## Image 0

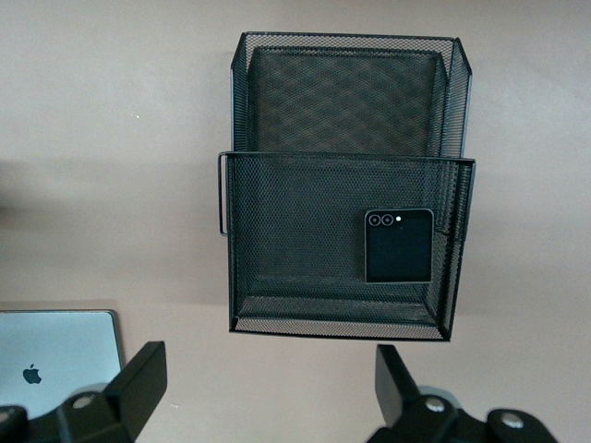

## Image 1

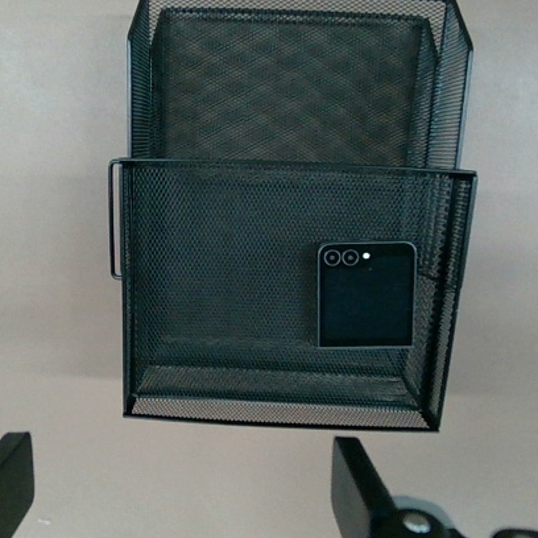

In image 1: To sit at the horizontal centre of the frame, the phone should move left.
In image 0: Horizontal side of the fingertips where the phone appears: right
